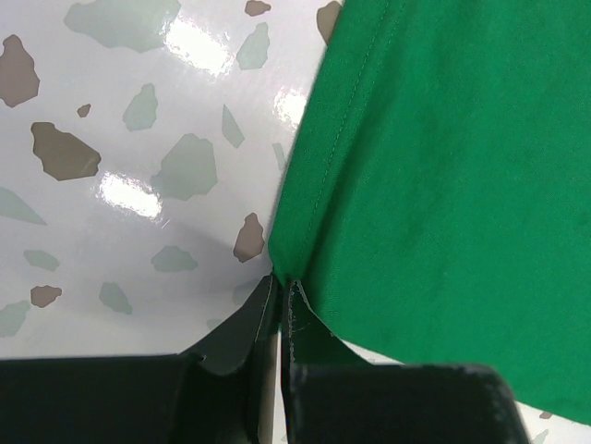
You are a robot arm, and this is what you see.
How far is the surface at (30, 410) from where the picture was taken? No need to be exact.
Approximately 3 cm
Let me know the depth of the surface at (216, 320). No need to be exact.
Approximately 15 cm
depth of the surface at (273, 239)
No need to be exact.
Approximately 15 cm
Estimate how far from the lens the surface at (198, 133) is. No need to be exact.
Approximately 13 cm
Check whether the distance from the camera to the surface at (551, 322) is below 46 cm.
Yes
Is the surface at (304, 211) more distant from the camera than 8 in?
No
